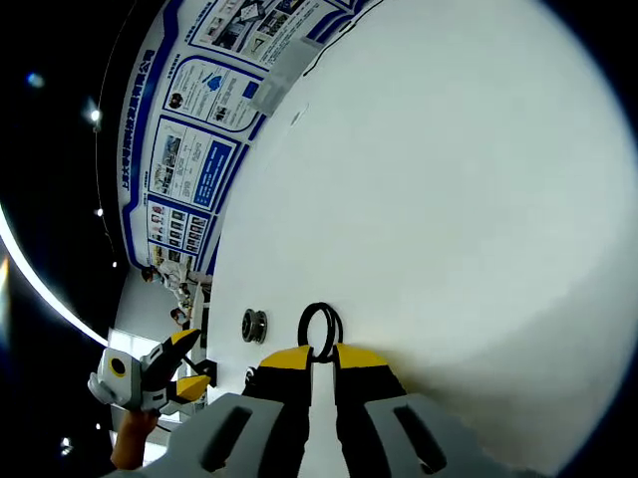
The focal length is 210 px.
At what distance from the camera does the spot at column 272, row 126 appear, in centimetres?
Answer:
67.5 centimetres
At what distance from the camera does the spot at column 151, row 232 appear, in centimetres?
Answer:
264.2 centimetres
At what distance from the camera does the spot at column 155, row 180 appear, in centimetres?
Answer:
200.9 centimetres
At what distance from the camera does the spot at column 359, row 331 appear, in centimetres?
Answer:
11.8 centimetres
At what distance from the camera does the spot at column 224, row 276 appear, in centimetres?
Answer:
54.9 centimetres
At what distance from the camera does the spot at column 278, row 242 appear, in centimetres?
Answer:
26.3 centimetres
